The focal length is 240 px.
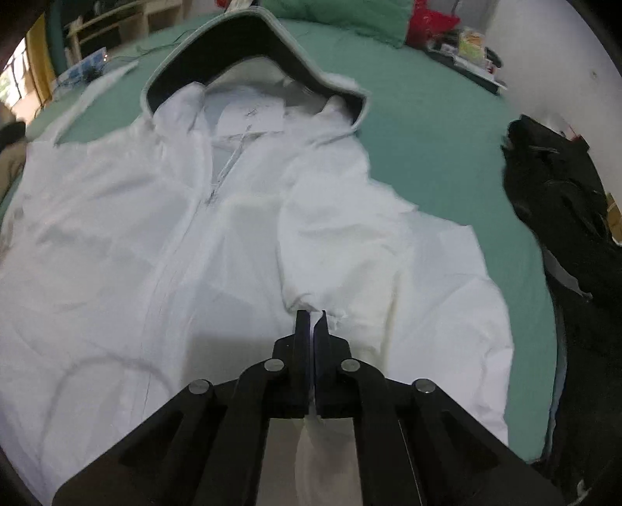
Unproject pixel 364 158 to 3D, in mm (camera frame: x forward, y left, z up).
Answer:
(188, -46, 84)

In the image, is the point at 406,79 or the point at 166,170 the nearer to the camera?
the point at 166,170

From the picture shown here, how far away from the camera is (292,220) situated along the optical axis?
15.4 centimetres

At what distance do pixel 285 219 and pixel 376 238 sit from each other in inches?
2.37

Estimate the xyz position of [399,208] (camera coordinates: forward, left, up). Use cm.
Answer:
(16.9, -6.7, 3.7)

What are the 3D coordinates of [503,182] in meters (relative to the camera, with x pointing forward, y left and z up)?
(0.246, -0.276, 0.107)

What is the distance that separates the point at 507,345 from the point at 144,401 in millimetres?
252

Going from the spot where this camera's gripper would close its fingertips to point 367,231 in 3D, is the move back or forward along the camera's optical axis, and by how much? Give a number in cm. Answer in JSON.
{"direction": "forward", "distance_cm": 2.3}

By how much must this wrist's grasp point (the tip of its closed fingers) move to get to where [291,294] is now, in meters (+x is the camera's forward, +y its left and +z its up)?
(0.003, 0.012, 0.016)

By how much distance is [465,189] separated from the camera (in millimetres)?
215

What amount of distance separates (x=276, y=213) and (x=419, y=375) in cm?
13.8

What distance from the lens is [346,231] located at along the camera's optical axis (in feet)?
0.498

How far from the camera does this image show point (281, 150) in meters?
0.186

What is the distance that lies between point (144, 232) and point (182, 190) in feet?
0.145

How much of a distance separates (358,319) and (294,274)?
1.76 inches

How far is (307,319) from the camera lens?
0.366 ft

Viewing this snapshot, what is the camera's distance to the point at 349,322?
0.128 m

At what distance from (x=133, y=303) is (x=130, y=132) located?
0.213m

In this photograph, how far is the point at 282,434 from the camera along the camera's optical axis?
0.100 m

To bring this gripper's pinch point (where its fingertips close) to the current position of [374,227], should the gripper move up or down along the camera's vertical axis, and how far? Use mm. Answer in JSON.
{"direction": "up", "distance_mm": 56}

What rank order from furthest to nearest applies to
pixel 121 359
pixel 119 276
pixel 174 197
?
pixel 174 197
pixel 119 276
pixel 121 359

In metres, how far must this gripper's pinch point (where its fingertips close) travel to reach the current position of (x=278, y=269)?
0.037

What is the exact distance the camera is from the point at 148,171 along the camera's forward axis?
0.169 meters

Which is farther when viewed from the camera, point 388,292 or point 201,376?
point 388,292

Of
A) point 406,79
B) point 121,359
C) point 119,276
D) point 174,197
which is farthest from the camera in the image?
point 406,79

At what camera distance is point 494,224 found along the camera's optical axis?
0.656ft

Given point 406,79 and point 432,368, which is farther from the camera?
point 406,79
